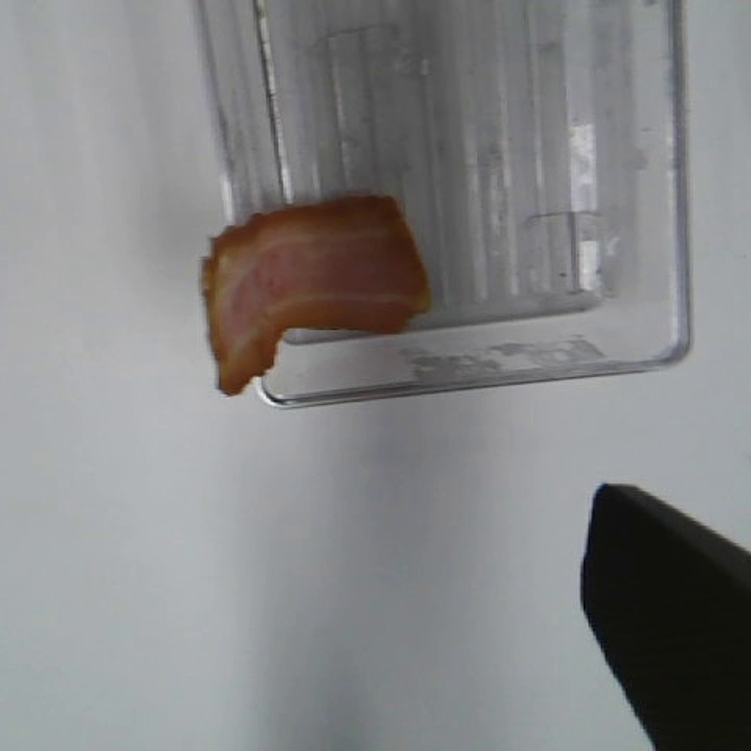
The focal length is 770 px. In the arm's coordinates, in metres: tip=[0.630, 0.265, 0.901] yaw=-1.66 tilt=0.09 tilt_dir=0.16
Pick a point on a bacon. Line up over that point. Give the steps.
Bacon: pixel (337, 265)
Going straight down, the gripper lands at: (282, 313)
Offset right in the picture: about 0.019 m
Offset up in the picture: about 0.015 m
Picture right, in the arm's axes = (cos(yaw), sin(yaw)) = (cos(-1.66), sin(-1.66)) = (-0.089, -0.996)
Picture up, in the arm's axes = (-sin(yaw), cos(yaw)) = (0.996, -0.089)
Move = offset right * picture right + offset up * picture up = 0.019 * (-0.089, -0.996) + 0.015 * (0.996, -0.089) = (0.013, -0.020) m
Goal = tip + move = (0.630, 0.265) + (0.013, -0.020) = (0.643, 0.245) m
Distance to move = sqrt(0.013^2 + (-0.020)^2) = 0.024 m
Lined up before the move (within 0.02 m)? 0.024 >= 0.02, so no
